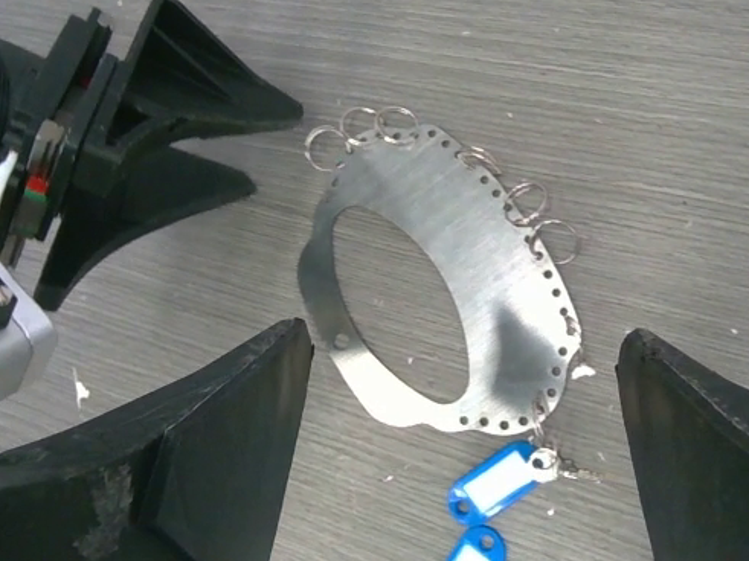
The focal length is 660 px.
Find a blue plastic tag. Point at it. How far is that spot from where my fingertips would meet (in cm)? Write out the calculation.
Where the fingertips would meet: at (460, 344), depth ≈ 14.9 cm
Blue plastic tag: at (498, 484), depth ≈ 29.7 cm
Ahead = object depth - fingertip depth = 29.7 - 14.9 = 14.8 cm
Right of the fingertips ≈ 1.4 cm
Down from the fingertips ≈ 8.1 cm
Straight-line distance = √(ahead² + right² + down²) = √(14.8² + 1.4² + 8.1²) = 16.9 cm
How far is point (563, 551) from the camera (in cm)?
28.7
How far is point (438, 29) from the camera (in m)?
0.352
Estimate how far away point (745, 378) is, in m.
0.281
